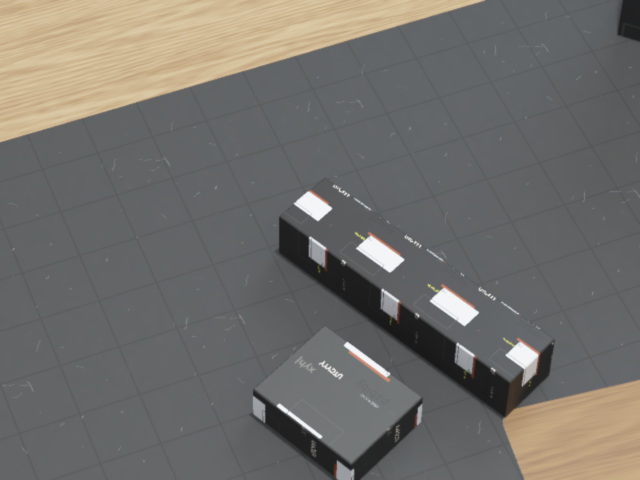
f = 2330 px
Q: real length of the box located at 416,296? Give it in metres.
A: That's around 0.21 m.
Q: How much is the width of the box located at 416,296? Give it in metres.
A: It's about 0.06 m across.
